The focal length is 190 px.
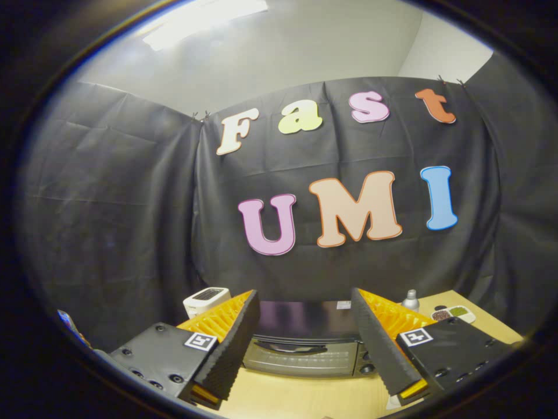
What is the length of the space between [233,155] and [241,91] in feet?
1.891

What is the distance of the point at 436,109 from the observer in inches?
21.97

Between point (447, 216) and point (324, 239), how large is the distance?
53.7 cm

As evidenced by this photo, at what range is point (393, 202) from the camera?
64.2 cm

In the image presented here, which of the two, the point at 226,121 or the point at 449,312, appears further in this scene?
the point at 226,121

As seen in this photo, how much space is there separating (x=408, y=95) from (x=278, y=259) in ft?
3.750

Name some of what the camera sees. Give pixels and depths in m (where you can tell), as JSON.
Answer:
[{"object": "small grey bottle", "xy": [411, 299], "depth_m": 0.378}, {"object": "toaster oven", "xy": [303, 343], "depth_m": 0.272}, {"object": "small white appliance", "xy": [206, 301], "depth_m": 0.589}, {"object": "desk", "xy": [308, 398]}]

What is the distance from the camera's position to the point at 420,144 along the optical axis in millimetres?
600

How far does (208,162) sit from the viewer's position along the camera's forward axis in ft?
3.413

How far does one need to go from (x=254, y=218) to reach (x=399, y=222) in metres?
0.627

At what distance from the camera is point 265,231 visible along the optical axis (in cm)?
85.2

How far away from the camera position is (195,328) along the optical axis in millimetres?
81

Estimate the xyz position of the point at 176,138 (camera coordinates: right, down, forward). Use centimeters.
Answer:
(-63.7, -49.3, 96.1)

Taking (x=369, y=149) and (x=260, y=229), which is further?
(x=260, y=229)

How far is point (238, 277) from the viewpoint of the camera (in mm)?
905

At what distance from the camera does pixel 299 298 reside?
770 mm

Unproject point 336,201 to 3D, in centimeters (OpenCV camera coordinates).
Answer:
(22.6, -3.7, 72.4)

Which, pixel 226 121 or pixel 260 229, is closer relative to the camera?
pixel 260 229
